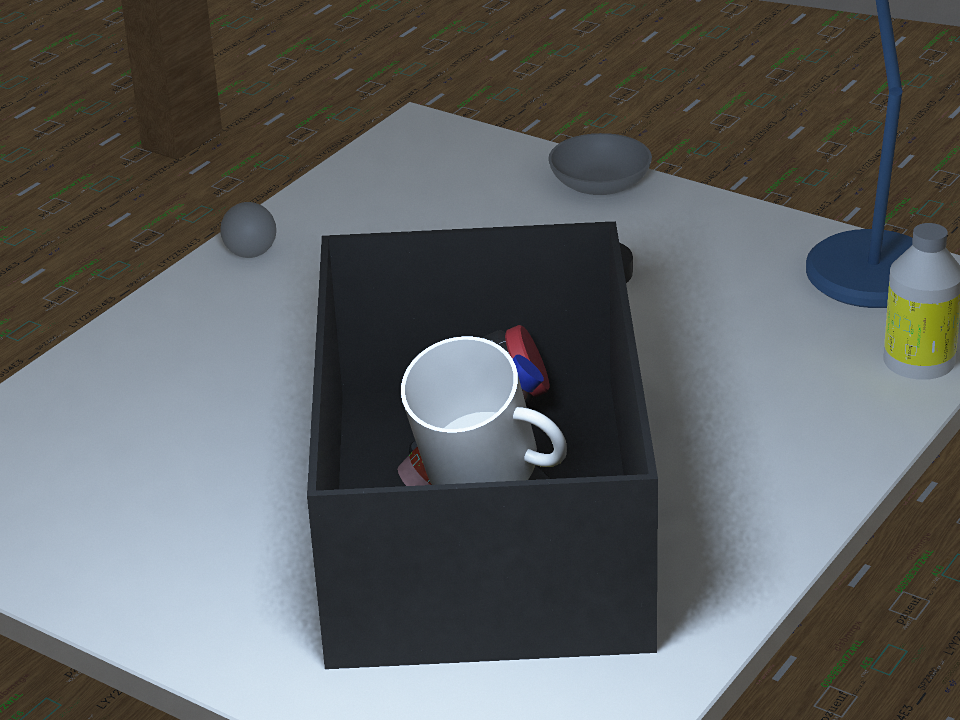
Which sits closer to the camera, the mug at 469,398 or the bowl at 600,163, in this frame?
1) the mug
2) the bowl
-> 1)
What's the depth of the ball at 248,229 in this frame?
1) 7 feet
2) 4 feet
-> 1)
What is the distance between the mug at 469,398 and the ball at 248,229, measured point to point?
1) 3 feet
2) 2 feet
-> 2)
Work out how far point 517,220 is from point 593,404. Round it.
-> 1 foot
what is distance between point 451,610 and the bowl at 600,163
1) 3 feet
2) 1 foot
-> 1)
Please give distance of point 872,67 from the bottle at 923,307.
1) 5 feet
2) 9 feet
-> 2)
